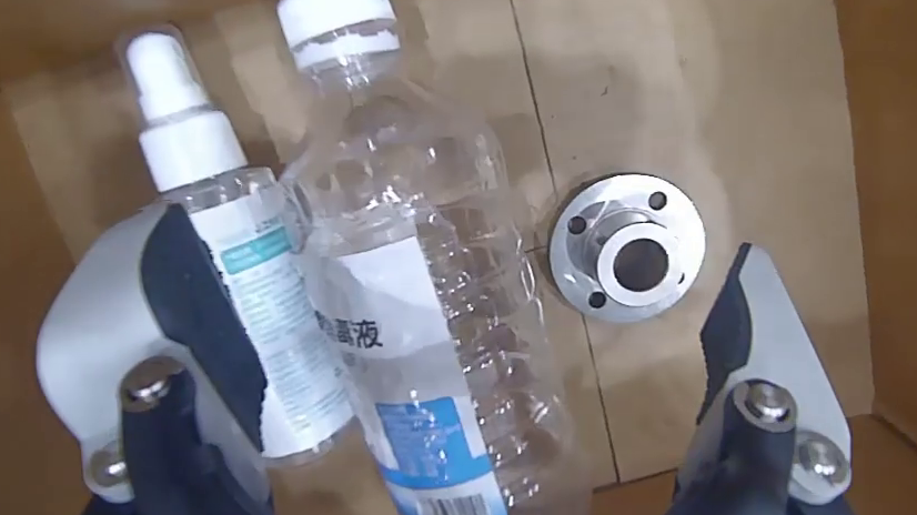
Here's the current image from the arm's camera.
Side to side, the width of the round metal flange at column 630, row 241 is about 2.2 in.
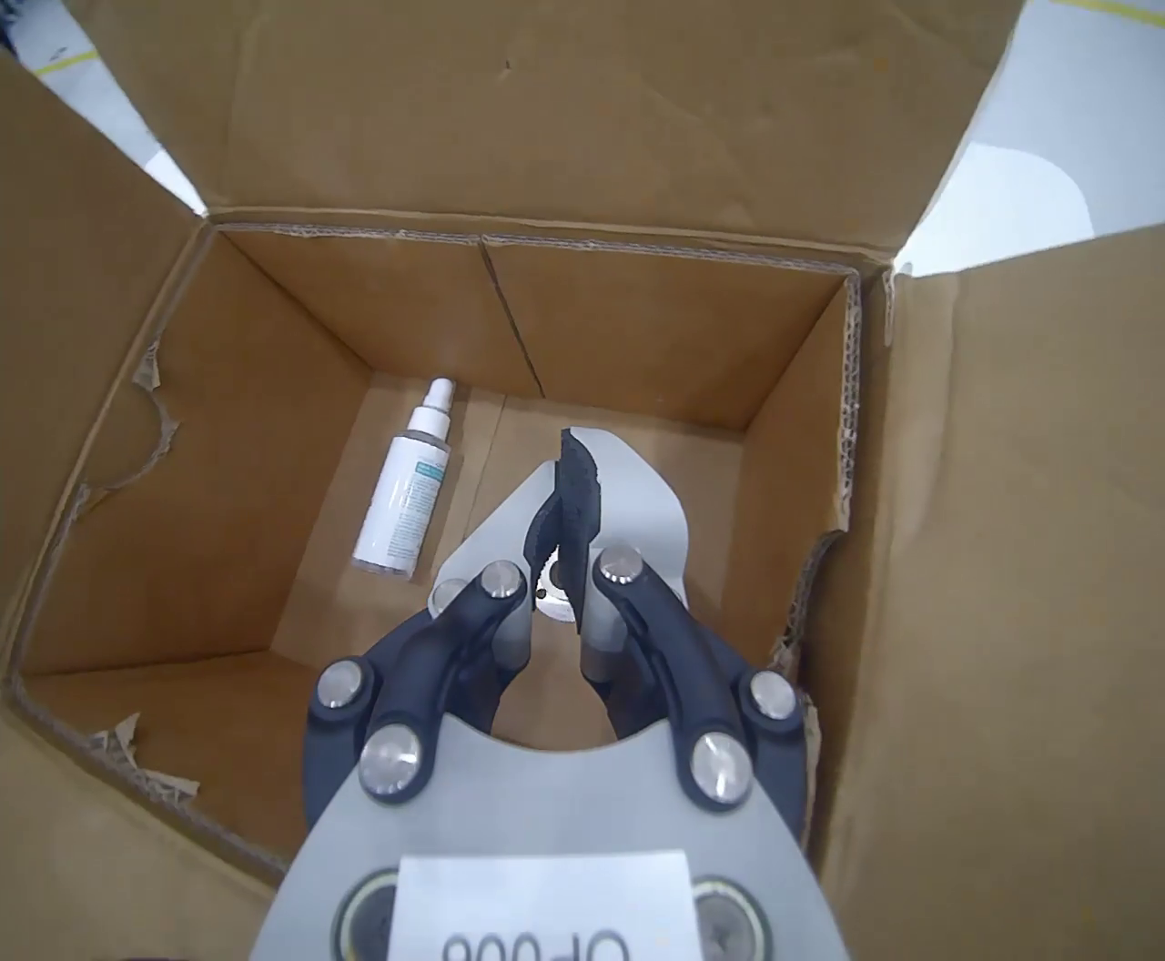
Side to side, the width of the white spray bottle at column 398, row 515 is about 1.5 in.
